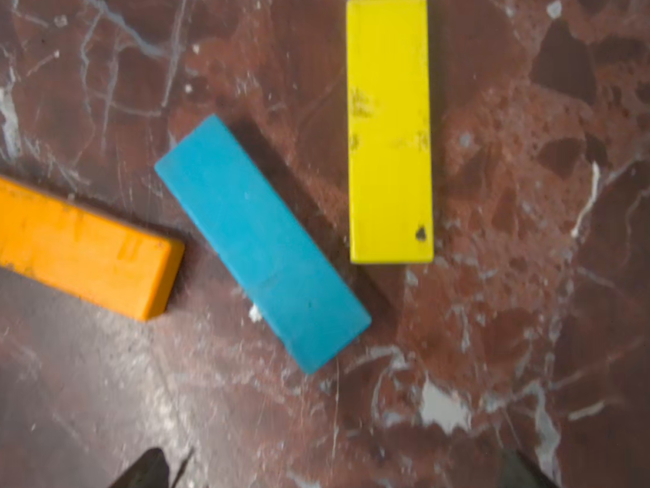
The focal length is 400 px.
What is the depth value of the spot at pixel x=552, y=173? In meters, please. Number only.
0.150
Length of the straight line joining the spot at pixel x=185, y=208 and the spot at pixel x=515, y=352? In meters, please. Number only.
0.137
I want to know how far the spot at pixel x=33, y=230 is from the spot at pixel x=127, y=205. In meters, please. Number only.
0.032
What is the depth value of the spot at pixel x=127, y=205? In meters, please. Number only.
0.160
